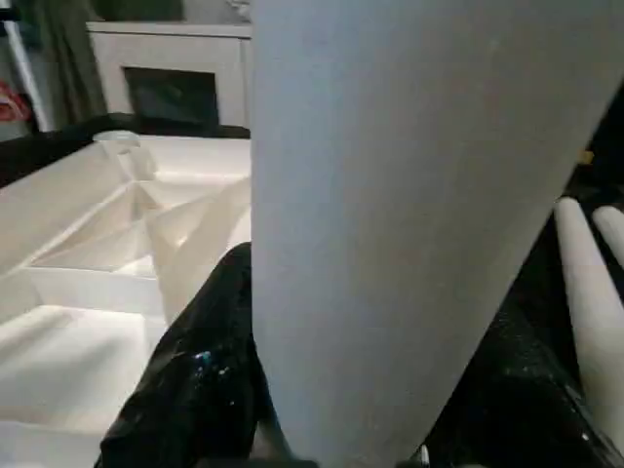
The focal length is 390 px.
Q: how far is the leg near (429, 215) from the spot at pixel (364, 434) in real life
(1) 0.022 m (2) 0.048 m
A: 2
Q: Compute the depth of the leg near (429, 215) in camera coordinates.
(1) 0.047 m (2) 0.029 m (3) 0.075 m (4) 0.018 m
A: 1
Q: distance from the spot at pixel (201, 376) to the spot at pixel (543, 27)?
(1) 0.009 m (2) 0.063 m (3) 0.017 m (4) 0.033 m
A: 2
Q: What's the as-the-crow-flies distance from the spot at pixel (397, 231) to the spot at pixel (418, 366)?
(1) 0.054 m (2) 0.013 m (3) 0.111 m (4) 0.026 m
A: 4
Q: I want to know how far the spot at pixel (311, 128) is from the spot at pixel (301, 388).
(1) 0.077 m (2) 0.132 m (3) 0.027 m (4) 0.045 m
A: 4
